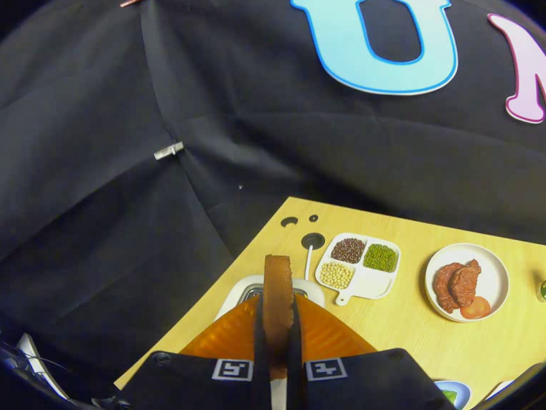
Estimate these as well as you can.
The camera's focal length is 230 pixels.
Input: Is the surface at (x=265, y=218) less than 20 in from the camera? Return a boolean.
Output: False
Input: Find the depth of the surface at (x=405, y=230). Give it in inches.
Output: 19.9 in.
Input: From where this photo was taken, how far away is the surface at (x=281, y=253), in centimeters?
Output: 53.2 cm.
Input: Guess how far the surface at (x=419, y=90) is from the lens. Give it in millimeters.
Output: 346 mm.
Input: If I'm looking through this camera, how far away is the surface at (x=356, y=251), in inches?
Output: 18.5 in.
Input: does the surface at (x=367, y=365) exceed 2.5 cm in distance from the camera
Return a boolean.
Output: True
